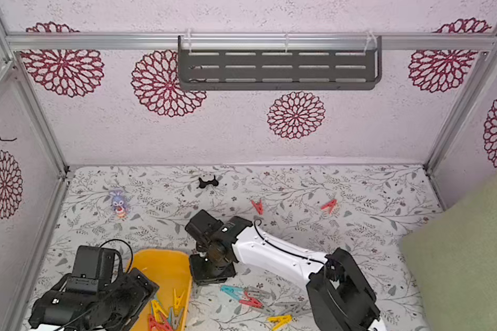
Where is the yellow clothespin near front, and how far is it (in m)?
(279, 321), 0.913 m
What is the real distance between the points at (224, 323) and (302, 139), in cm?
62.2
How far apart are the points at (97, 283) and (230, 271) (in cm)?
37.7
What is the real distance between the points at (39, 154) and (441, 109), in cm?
119.4
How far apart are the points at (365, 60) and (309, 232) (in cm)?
46.5
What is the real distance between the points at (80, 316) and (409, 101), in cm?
103.3
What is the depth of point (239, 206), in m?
1.144
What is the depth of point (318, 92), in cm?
109.6
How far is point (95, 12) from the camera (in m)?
0.911
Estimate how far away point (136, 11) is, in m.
0.913
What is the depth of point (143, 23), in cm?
93.4
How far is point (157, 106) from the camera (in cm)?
112.0
